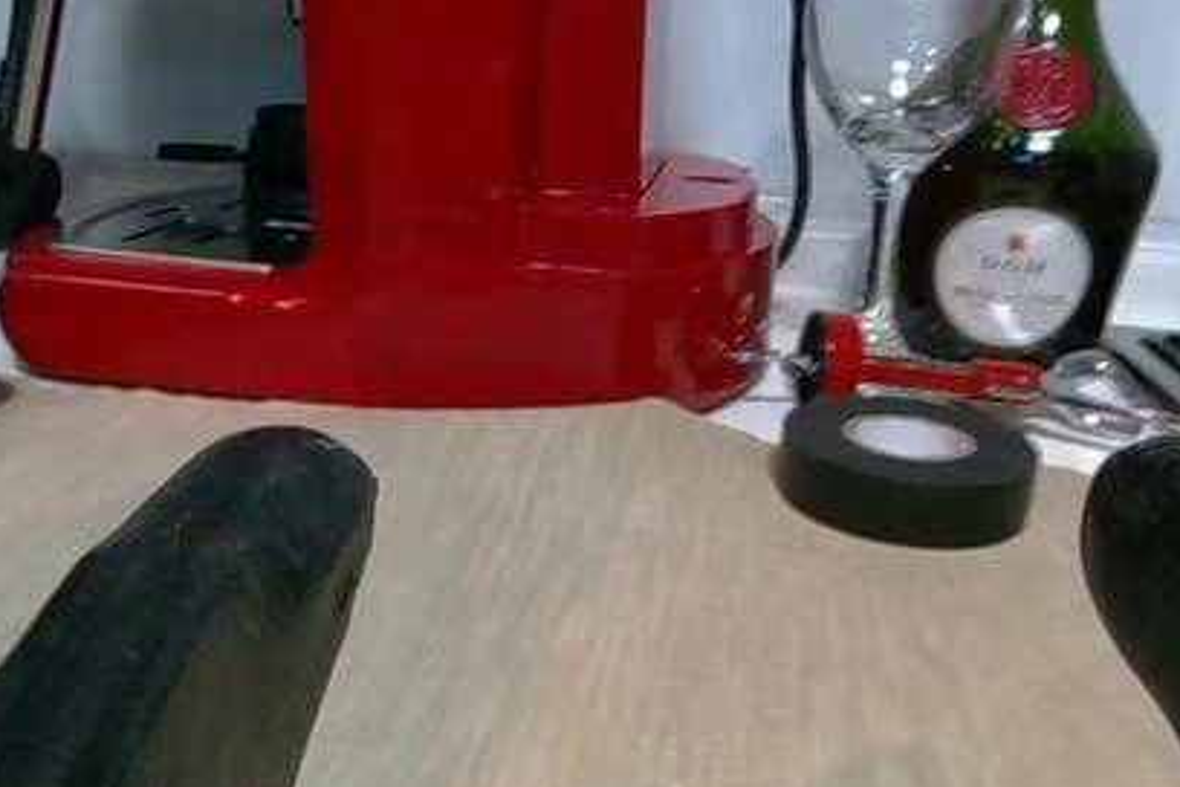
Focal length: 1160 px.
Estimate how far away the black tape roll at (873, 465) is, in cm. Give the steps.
Physical span ≈ 6.6 cm
Edge pixels: (776, 450), (1034, 490)
Apparent span = √((1034 - 776)² + (490 - 450)²) = 261 px
Distance = focal length · physical span / apparent span = 1160 · 6.6 / 261 = 29.3 cm
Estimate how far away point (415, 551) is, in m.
0.264
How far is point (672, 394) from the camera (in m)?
0.367
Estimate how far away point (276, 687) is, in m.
0.080
